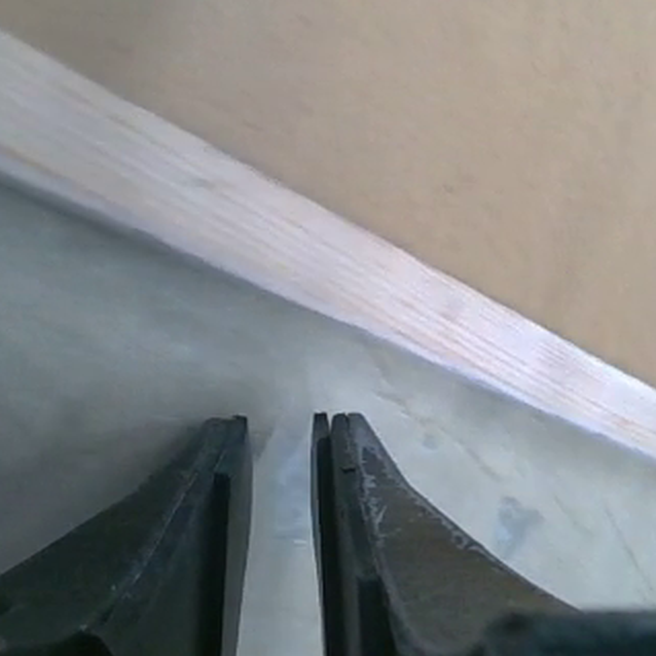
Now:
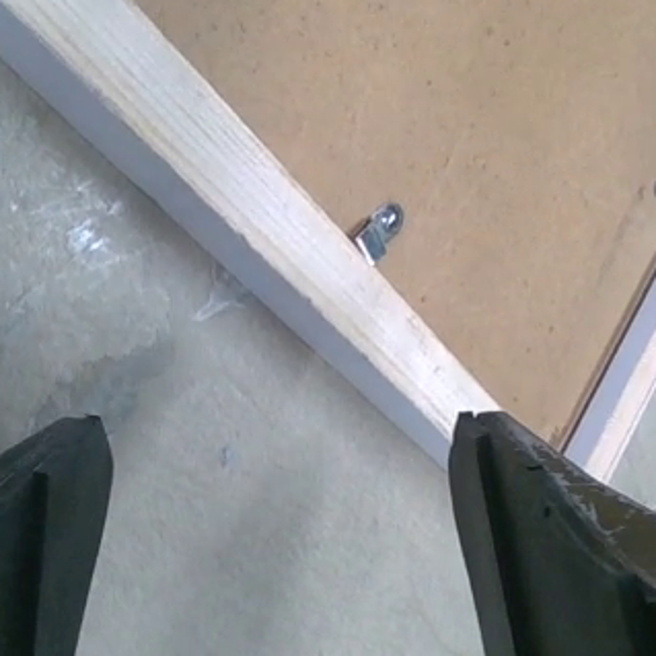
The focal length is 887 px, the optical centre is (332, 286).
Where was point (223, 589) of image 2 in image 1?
out of view
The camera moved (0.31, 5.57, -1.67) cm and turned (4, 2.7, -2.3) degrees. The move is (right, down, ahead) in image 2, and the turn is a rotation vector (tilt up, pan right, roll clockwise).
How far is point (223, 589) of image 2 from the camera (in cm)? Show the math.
Match in image 1: out of view, so can't triangulate
Estimated depth ≈ 18.9 cm
